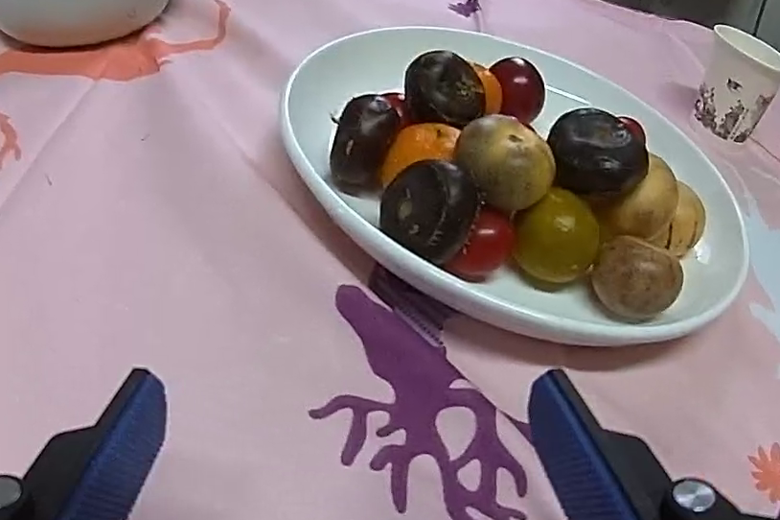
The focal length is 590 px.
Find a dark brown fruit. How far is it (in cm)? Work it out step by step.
Location: (427, 214)
Edge pixels: (391, 181), (469, 230)
Size in pixels = √((469 - 391)² + (230 - 181)²) = 92 px
True size ≈ 3.5 cm
Depth = focal length · true size / size in pixels = 590 · 3.5 / 92 = 22.4 cm
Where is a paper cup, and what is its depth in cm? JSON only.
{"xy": [746, 71], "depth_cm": 34.9}
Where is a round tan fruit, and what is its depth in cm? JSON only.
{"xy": [634, 279], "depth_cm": 21.6}
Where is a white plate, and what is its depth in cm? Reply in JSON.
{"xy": [363, 62], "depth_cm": 33.7}
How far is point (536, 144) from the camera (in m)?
0.223
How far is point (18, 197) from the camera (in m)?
0.234
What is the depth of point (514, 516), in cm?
16.8
